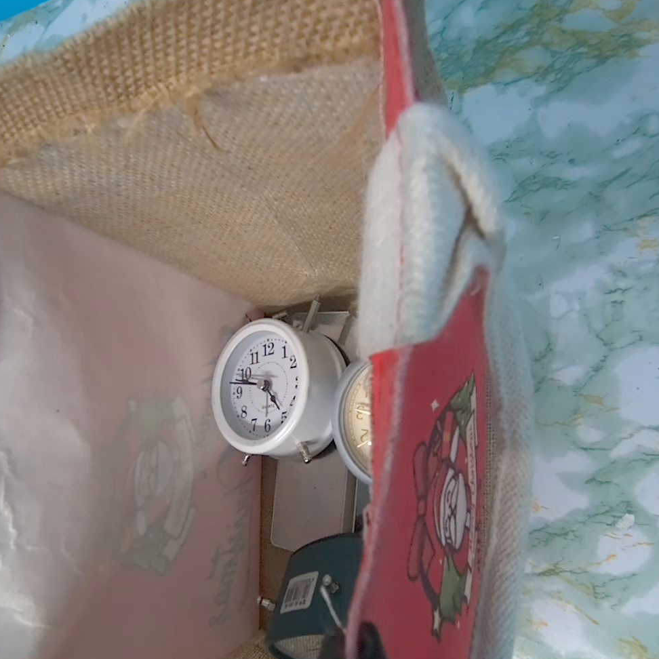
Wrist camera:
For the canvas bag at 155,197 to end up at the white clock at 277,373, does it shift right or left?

Right.

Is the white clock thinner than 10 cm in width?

Yes.

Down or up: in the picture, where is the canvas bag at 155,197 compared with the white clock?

Up.

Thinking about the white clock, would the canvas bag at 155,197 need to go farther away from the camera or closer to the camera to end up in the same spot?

Farther.

